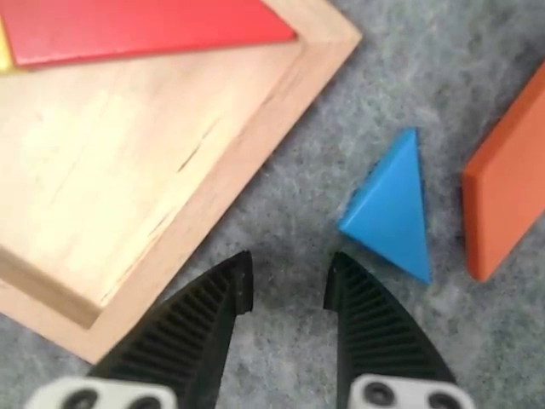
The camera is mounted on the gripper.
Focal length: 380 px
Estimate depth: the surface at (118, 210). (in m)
Along the camera's viewing axis, the surface at (118, 210) is 0.110 m out.
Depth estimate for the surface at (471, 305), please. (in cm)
The camera sees the surface at (471, 305) at a depth of 13.0 cm.
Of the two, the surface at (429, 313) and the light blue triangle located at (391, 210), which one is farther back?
Looking at the surface at (429, 313) and the light blue triangle located at (391, 210), the one further back is the surface at (429, 313).
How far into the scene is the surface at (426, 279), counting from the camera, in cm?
The distance from the camera to the surface at (426, 279) is 11.7 cm.
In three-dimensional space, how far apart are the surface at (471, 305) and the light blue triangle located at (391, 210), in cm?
Taking depth into account, the surface at (471, 305) and the light blue triangle located at (391, 210) are 5.1 cm apart.
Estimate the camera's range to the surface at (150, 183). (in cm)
In camera coordinates, the surface at (150, 183) has a depth of 10.9 cm.
